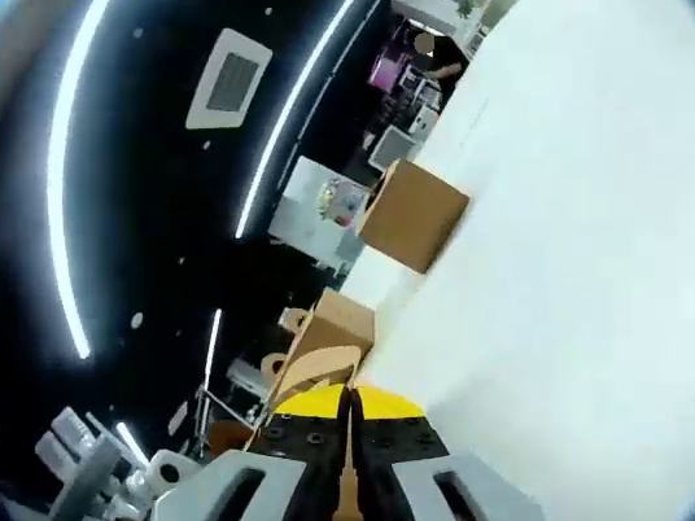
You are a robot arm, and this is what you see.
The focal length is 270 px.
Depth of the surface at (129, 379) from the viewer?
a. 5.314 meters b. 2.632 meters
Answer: b.
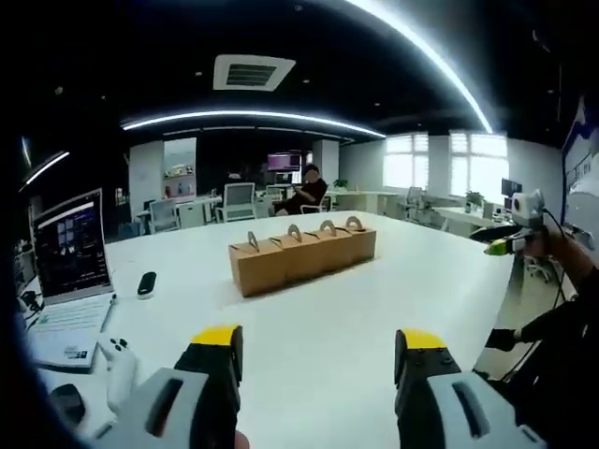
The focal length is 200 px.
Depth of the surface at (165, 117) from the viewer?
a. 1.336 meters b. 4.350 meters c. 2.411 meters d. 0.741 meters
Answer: c.
